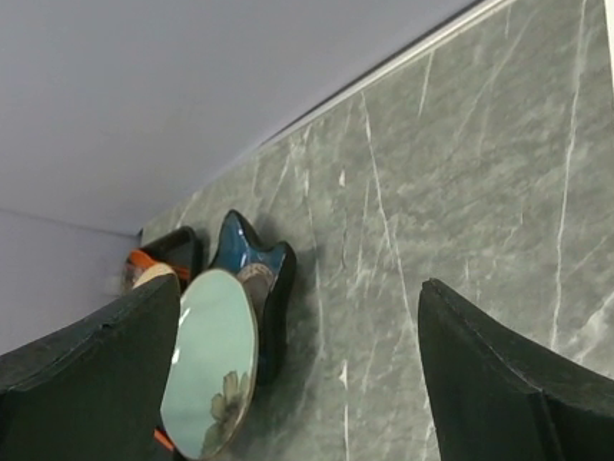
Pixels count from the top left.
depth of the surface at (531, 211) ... 40.6 cm
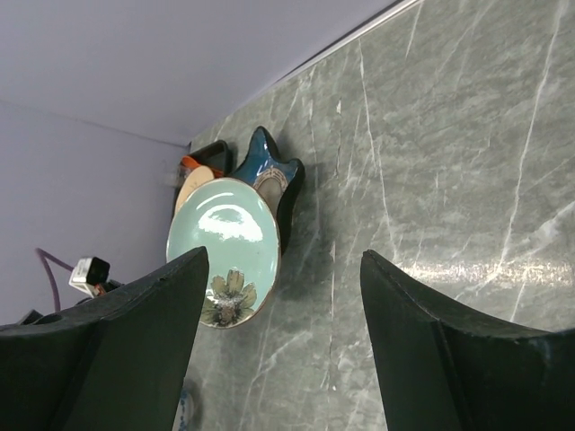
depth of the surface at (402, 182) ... 38.7 cm
